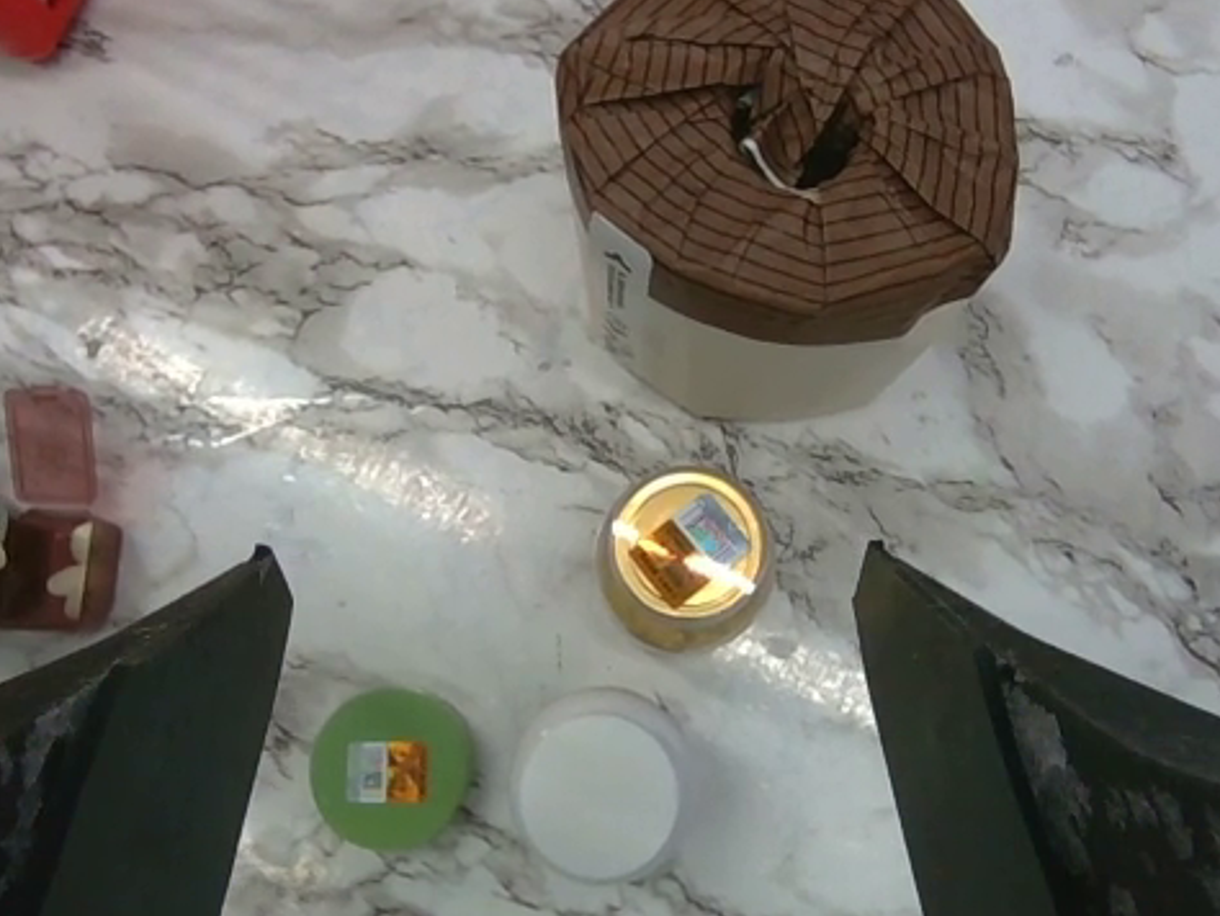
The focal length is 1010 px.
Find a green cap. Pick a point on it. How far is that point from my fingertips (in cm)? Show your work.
Where the fingertips would meet: pixel (567, 587), depth ~ 14.9 cm
Green cap: pixel (392, 755), depth ~ 31.3 cm
Forward = object depth - fingertip depth = 31.3 - 14.9 = 16.4 cm
Right of the fingertips ~ -6.1 cm
Down from the fingertips ~ 7.4 cm
Distance = sqrt(forward**2 + right**2 + down**2) = sqrt(16.4**2 + (-6.1)**2 + 7.4**2) = 19.0 cm
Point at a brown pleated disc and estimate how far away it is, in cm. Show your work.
Position in the image: (835, 55)
Opposite edges: (564, 138), (1015, 138)
Size in pixels = 1015 - 564 = 451 px
Real size ~ 11.3 cm
Depth = focal length * real size / size in pixels = 1010 * 11.3 / 451 = 25.3 cm
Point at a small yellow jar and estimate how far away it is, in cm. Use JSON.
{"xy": [685, 549], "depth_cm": 24.7}
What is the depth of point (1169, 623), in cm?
33.2
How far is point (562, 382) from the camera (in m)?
0.356
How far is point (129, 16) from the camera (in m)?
0.394
